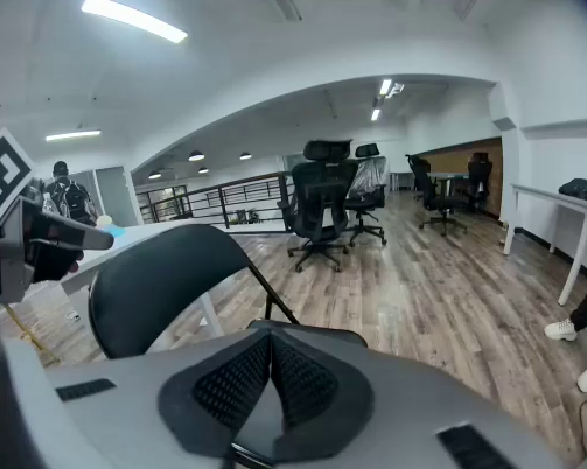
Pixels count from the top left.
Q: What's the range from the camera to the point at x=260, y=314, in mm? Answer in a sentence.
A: It's about 1160 mm away.
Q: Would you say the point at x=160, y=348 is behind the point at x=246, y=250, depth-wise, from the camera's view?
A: no
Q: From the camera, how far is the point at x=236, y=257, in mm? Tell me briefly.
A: Roughly 515 mm.
